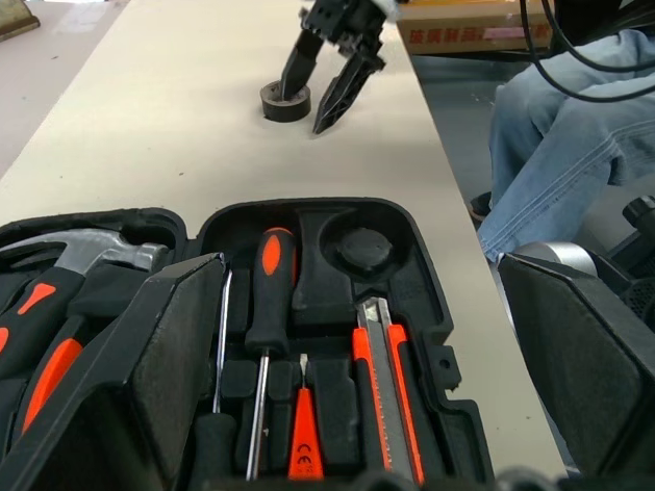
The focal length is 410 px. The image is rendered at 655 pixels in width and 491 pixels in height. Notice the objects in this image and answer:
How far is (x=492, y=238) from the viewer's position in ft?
2.896

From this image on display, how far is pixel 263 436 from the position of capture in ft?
0.613

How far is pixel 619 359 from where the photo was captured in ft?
0.201

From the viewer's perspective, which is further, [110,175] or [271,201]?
[110,175]

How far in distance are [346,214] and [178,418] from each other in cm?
21.2

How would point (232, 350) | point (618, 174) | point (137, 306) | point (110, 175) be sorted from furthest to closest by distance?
point (618, 174) > point (110, 175) > point (232, 350) > point (137, 306)

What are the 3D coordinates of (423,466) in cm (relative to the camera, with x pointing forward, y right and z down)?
(17.3, 4.1, 9.5)

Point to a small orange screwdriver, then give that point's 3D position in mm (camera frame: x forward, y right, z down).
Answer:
[302, 437], at (183, -11, 87)

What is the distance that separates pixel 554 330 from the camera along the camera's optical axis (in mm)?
78

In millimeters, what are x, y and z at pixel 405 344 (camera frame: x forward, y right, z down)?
(212, 41, 52)

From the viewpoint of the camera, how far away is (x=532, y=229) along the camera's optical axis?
82.1 cm

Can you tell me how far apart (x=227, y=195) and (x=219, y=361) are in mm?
153

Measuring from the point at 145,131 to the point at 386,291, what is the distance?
0.948 ft

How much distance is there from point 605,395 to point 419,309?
0.159 m

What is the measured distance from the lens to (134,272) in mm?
247

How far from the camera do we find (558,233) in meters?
0.812

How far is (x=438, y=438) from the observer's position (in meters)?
0.182

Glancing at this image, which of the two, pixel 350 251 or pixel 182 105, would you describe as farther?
pixel 182 105
